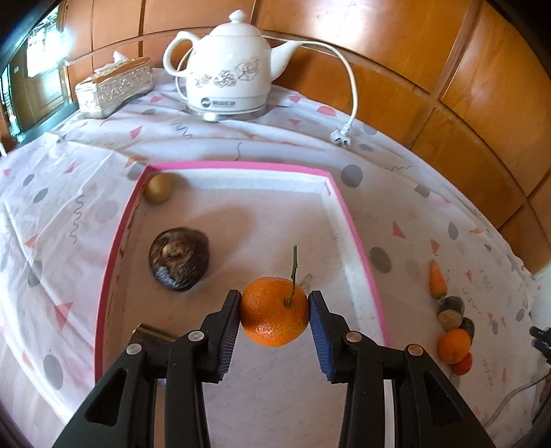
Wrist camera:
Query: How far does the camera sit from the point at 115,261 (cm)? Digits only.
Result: 11.9
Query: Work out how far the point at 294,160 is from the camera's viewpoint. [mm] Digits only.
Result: 242
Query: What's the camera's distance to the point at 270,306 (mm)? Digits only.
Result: 100
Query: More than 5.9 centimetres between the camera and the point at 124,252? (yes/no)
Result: Yes.
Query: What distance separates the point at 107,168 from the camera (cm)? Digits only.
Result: 19.5
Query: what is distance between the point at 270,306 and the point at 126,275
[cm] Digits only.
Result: 11.7
